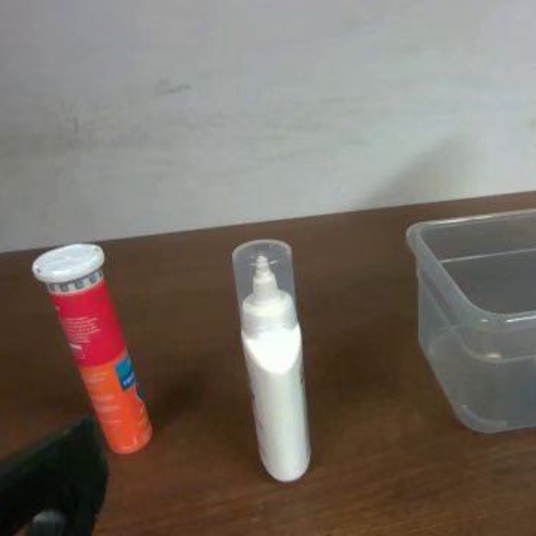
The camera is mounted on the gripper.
Prompt: Along the camera's left-right direction, which way would the white bottle at <270, 319> have to move to get farther from the white cap at <67, 262>: right or left?
Response: Right

Prompt: If the image were wrongly displayed as its mirror image, which way would one look from the white cap at <67, 262> to find the white bottle at <270, 319>, left or right?
Response: Left

